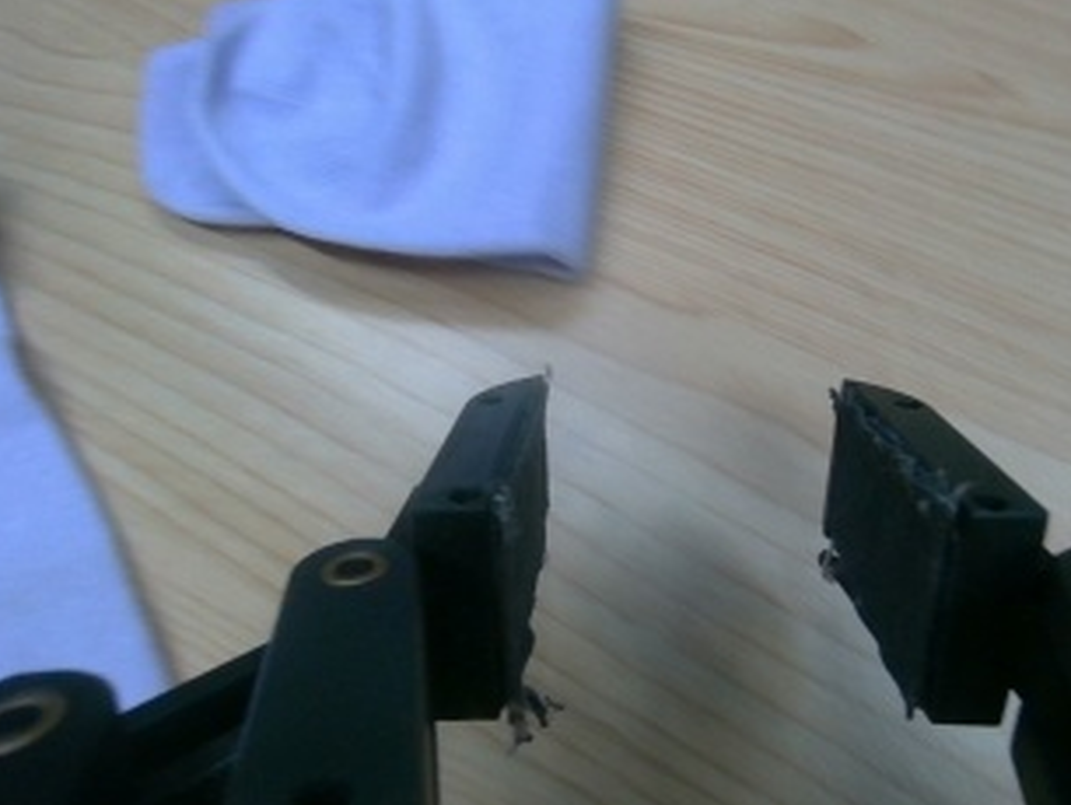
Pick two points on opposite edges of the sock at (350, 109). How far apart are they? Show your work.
Actual size ≈ 9.8 cm
Edges: (144, 90), (600, 134)
Size in pixels = sqrt((600 - 144)^2 + (134 - 90)^2) = 458 px
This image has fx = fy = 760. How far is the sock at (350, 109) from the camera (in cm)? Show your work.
Distance from the camera = focal length * actual size / size in pixels = 760 * 9.8 / 458 = 16.3 cm
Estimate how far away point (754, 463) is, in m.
0.132
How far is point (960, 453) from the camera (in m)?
0.078
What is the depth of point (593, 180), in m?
0.149
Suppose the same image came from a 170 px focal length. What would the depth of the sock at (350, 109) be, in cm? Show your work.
Distance from the camera = focal length * actual size / size in pixels = 170 * 9.8 / 458 = 3.6 cm
